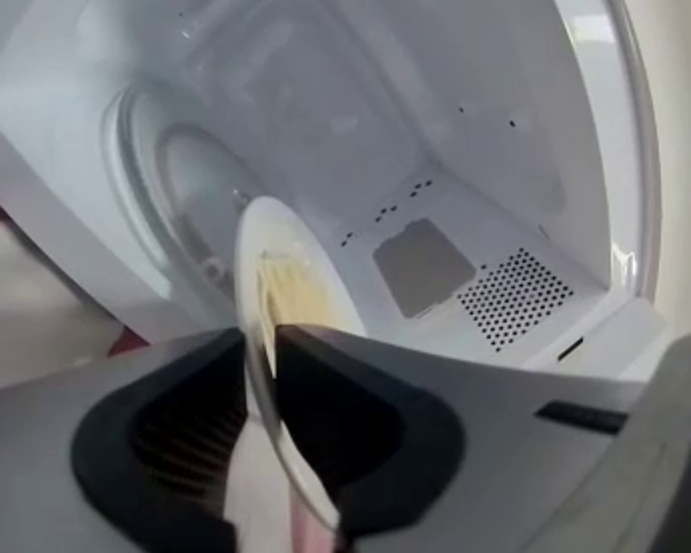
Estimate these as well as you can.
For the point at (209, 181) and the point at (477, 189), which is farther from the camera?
the point at (477, 189)
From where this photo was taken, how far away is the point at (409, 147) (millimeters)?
approximately 357mm
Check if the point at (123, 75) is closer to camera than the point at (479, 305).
yes
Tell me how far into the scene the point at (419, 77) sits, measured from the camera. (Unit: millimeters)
approximately 244mm
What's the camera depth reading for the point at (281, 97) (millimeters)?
approximately 284mm
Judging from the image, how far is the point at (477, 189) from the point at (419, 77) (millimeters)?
approximately 124mm
